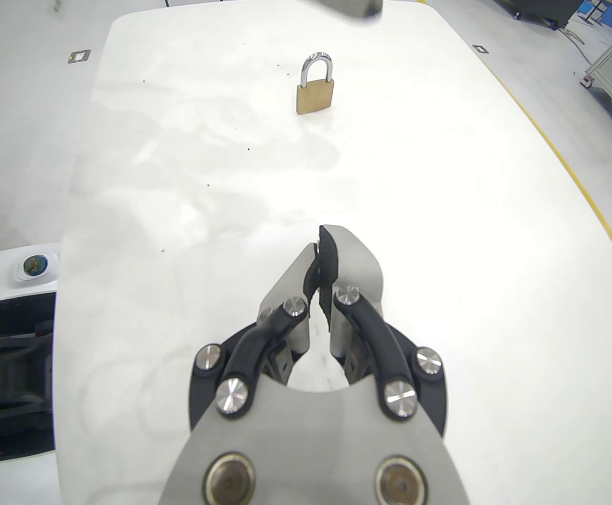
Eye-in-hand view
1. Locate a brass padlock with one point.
[314, 87]
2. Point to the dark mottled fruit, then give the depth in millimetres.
No dark mottled fruit in view
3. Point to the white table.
[431, 168]
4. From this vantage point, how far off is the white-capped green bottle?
Not found
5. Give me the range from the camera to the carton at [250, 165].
Can't see any carton
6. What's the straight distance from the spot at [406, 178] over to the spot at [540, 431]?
256 millimeters
